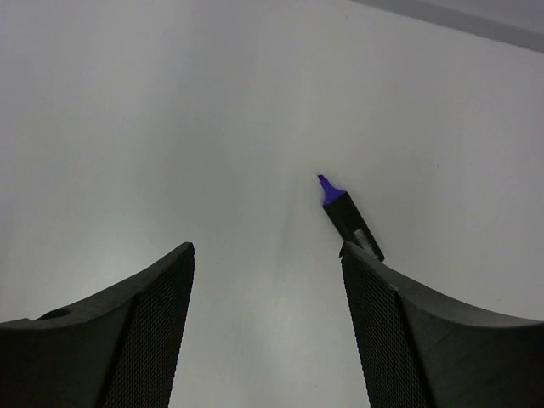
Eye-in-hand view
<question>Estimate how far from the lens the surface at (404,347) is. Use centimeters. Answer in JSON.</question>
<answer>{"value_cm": 8.1}</answer>
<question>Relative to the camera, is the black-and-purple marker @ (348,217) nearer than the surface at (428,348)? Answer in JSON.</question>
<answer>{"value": false}</answer>
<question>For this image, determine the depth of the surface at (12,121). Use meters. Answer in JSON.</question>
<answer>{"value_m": 0.305}</answer>
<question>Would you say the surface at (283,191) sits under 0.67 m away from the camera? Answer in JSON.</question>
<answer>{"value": true}</answer>
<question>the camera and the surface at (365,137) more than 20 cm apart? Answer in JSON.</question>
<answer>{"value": true}</answer>
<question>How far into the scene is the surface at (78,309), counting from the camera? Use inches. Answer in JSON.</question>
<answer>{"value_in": 3.1}</answer>
